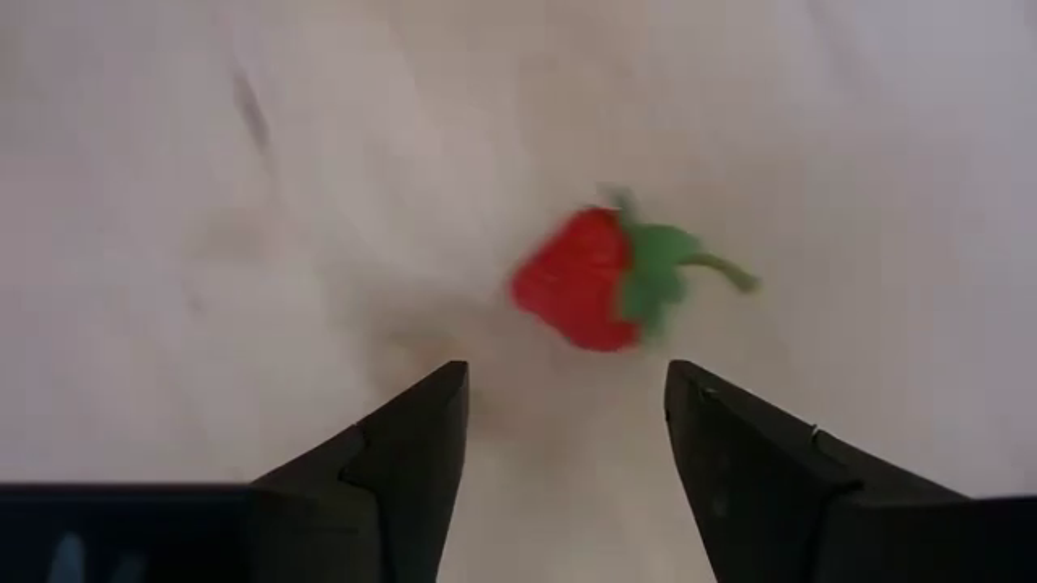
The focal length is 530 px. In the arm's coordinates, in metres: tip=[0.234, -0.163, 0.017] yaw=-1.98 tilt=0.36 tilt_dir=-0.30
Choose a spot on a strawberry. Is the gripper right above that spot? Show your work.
Strawberry: pixel (600, 280)
Where the gripper would land: (567, 372)
Gap right in the image ≈ 0.007 m
Gap up in the image ≈ 0.022 m
Image right, in the arm's axes = (cos(yaw), sin(yaw)) = (cos(-1.98), sin(-1.98)) = (-0.398, -0.917)
Image up, in the arm's axes = (-sin(yaw), cos(yaw)) = (0.917, -0.398)
Move = gap right × image right + gap up × image up = 0.007 × (-0.398, -0.917) + 0.022 × (0.917, -0.398) = (0.017, -0.015) m
Goal = tip + move = (0.234, -0.163) + (0.017, -0.015) = (0.251, -0.178) m
Distance to move = √(0.017² + (-0.015)²) = 0.023 m
Lined up (within 0.02 m)? 0.023 ≥ 0.02, so no
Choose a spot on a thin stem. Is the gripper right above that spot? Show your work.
Thin stem: pixel (742, 280)
Where the gripper would land: (567, 372)
Gap right in the image ≈ 0.044 m
Gap up in the image ≈ 0.024 m
Image right, in the arm's axes = (cos(yaw), sin(yaw)) = (cos(-1.98), sin(-1.98)) = (-0.398, -0.917)
Image up, in the arm's axes = (-sin(yaw), cos(yaw)) = (0.917, -0.398)
Move = gap right × image right + gap up × image up = 0.044 × (-0.398, -0.917) + 0.024 × (0.917, -0.398) = (0.004, -0.050) m
Goal = tip + move = (0.234, -0.163) + (0.004, -0.050) = (0.238, -0.213) m
Distance to move = √(0.004² + (-0.050)²) = 0.050 m
Lined up (within 0.02 m)? 0.050 ≥ 0.02, so no
